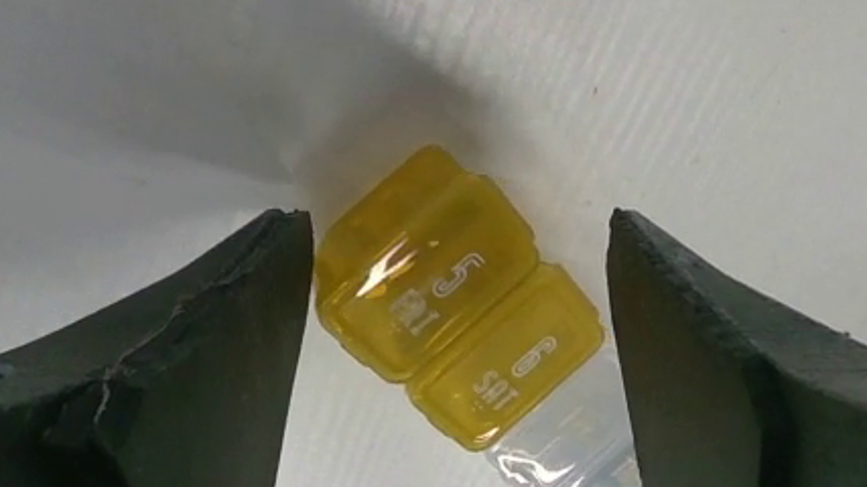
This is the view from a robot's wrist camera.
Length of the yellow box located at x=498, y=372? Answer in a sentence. The physical length of the yellow box located at x=498, y=372 comes to roughly 4.0 cm.
